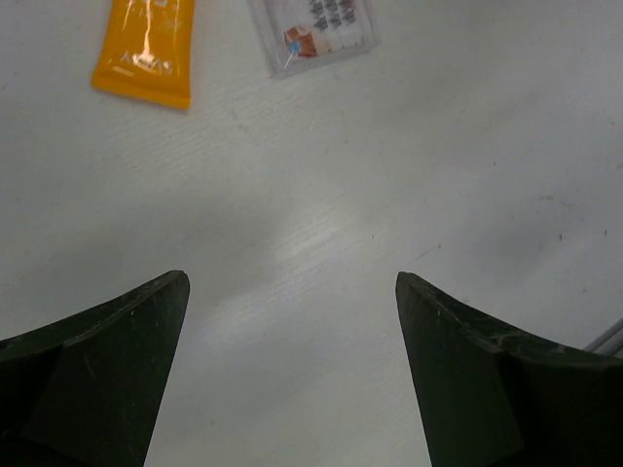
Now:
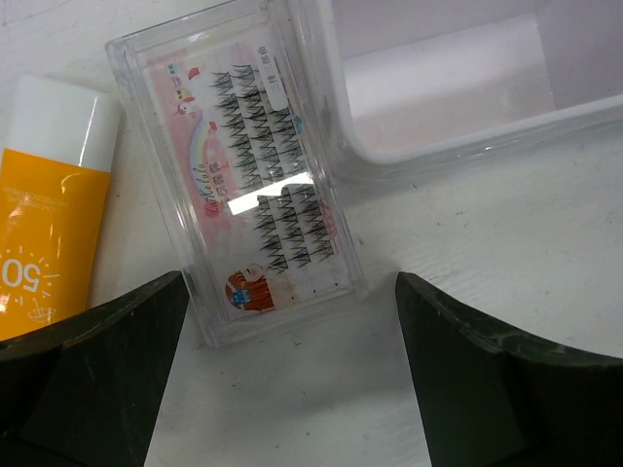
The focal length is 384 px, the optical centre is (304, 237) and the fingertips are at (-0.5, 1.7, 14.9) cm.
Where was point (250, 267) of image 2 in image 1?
[302, 25]
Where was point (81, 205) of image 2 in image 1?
out of view
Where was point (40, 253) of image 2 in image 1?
out of view
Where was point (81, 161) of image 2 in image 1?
out of view
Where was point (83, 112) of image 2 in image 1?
out of view
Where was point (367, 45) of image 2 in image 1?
out of view
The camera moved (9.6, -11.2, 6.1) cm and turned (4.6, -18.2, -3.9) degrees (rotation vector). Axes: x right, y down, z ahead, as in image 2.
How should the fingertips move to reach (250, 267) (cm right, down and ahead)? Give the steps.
In image 1: (302, 25)
Lens distortion: small
With the camera's turn undone = (302, 25) rotated by (-4.6, 18.2, 3.9) degrees = (440, 58)
Shift in y = 58 − 267 = -209 px
Pixels from centre = 58 − 237 = -179 px
Depth = (focal length × move down − pixels from centre × move ahead) / shift = (384 × (-11.2) − (-179) × 6.1) / (-209) = (-4300.8 − (-1091.9)) / (-209) = -3208.9 / (-209) = 15.4 cm
Right of the camera = (x − centre x) × depth / focal length = (250 − 304) × 15.4 / 384 = -2.2 cm
Down from the camera = (y − centre y) × depth / focal length = (267 − 237) × 15.4 / 384 = 1.2 cm
From the fingertips = (right, down, depth) − fingertips = (-2.2, 1.2, 15.4) − (-0.5, 1.7, 14.9) = (-1.7, -0.5, 0.5) cm
Between the fingers? maybe
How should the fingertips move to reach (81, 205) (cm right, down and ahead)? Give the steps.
In image 1: out of view, so can't triangulate
Depth by eye ≈ 13.4 cm
Right of the camera = (x − centre x) × depth / focal length = (81 − 304) × 13.4 / 384 = -7.8 cm
Down from the camera = (y − centre y) × depth / focal length = (205 − 237) × 13.4 / 384 = -1.1 cm
From the fingertips = (right, down, depth) − fingertips = (-7.8, -1.1, 13.4) − (-0.5, 1.7, 14.9) = (-7.3, -2.8, -1.5) cm
Between the fingers? no
